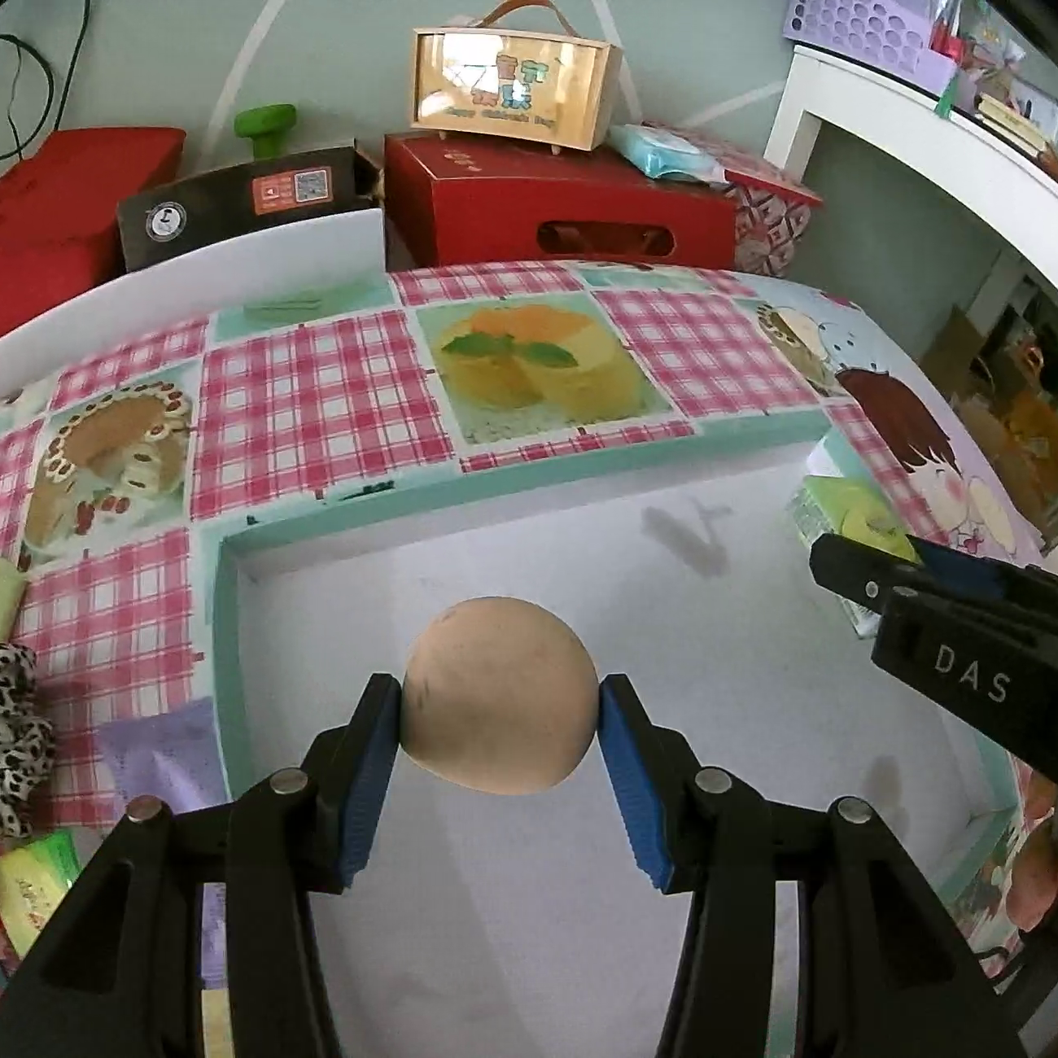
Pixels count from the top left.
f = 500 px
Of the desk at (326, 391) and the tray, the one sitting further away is the desk.
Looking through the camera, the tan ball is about 4.3 inches away.
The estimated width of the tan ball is 1.8 inches.
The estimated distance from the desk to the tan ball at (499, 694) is 7.4 inches.
